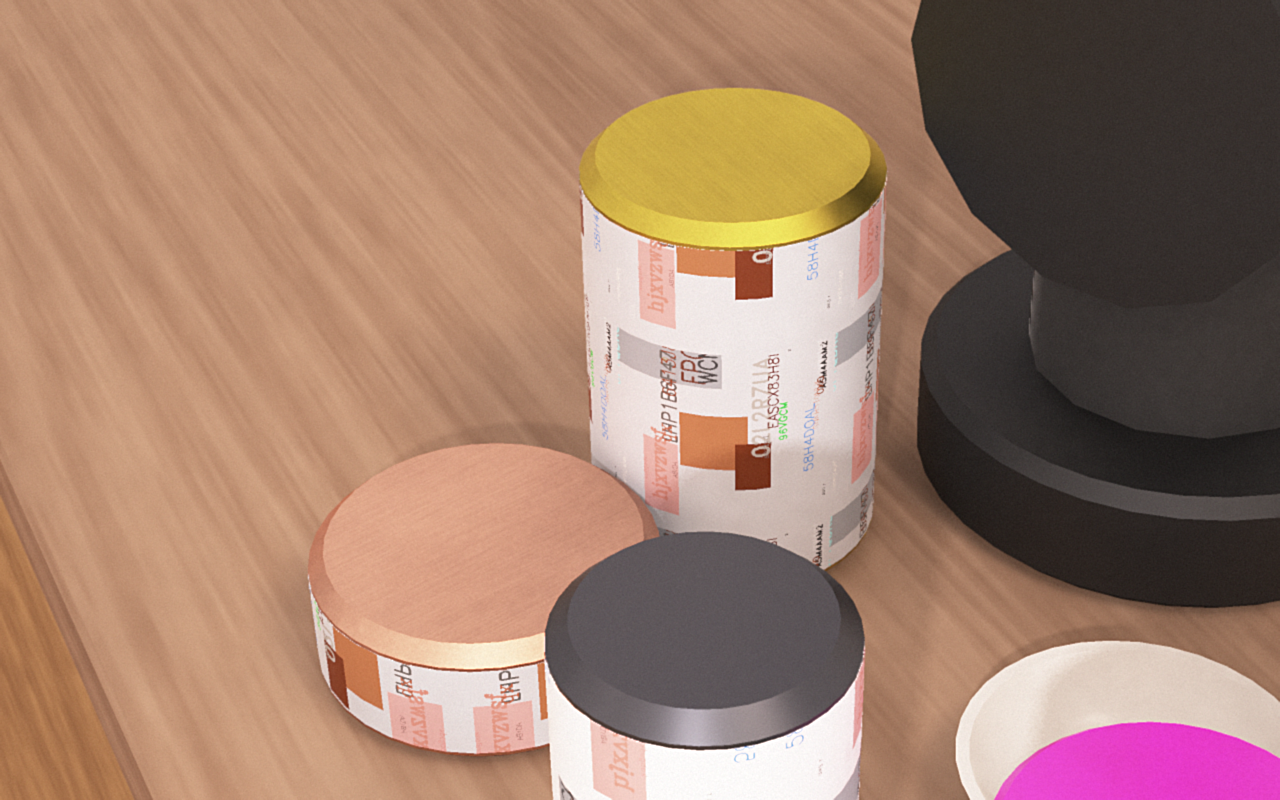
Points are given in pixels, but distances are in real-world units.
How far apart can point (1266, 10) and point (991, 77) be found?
7.5 centimetres

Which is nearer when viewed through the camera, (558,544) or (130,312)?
(558,544)

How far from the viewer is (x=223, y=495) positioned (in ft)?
2.092

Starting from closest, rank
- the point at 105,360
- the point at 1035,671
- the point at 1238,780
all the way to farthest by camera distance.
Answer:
the point at 1238,780 < the point at 1035,671 < the point at 105,360

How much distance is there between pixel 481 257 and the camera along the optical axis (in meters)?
0.735

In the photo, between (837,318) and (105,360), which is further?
(105,360)

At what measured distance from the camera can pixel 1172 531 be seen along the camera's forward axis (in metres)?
0.572

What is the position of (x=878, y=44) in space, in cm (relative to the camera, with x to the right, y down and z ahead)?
(8.6, -12.9, 84.9)

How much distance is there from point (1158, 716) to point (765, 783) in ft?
0.657

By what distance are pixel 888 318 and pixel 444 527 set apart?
18.9 cm

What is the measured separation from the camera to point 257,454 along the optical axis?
65.3cm

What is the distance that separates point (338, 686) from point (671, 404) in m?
0.104

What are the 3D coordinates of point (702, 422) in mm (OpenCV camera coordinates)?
(15, 5, 563)

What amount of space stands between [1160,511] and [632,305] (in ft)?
0.455

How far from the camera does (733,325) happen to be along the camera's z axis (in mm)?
546

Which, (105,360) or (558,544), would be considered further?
(105,360)

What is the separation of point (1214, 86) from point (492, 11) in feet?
1.371

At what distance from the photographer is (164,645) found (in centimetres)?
58.7

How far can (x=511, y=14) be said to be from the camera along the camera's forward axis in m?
0.876

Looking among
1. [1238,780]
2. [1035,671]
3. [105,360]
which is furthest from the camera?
[105,360]

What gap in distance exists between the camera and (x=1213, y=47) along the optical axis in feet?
1.658

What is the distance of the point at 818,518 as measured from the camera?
58.7 cm

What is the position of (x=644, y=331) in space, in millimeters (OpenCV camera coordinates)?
(1, -16, 556)
